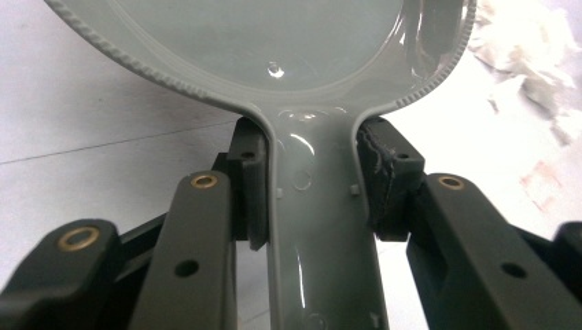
Question: Camera-to-spot at (x=523, y=135) range in cm?
Answer: around 25 centimeters

Question: In this image, which is closer: the spot at (x=232, y=69) or the spot at (x=476, y=153)?
Answer: the spot at (x=232, y=69)

Question: How far does the camera sit from the spot at (x=196, y=222) in cm?
Answer: around 6 centimeters

Question: What's the depth to the spot at (x=428, y=282) in cm?
Answer: around 7 centimeters

